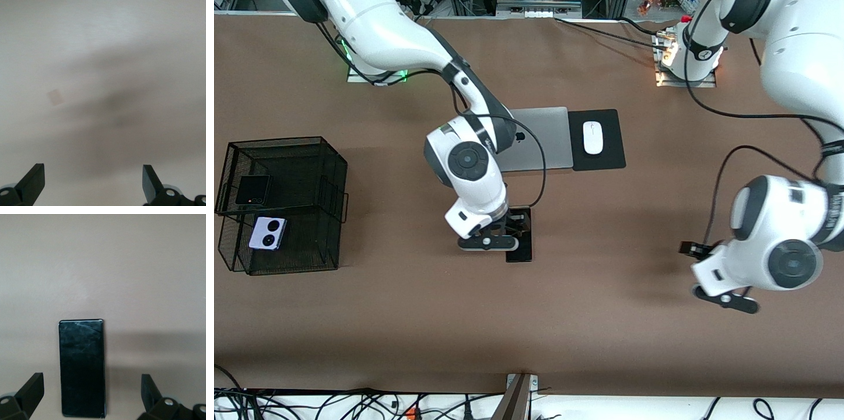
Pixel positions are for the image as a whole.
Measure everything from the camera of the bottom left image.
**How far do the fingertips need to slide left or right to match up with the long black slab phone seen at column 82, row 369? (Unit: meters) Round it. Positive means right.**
-0.02

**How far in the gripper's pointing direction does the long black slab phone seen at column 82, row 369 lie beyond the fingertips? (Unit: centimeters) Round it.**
9

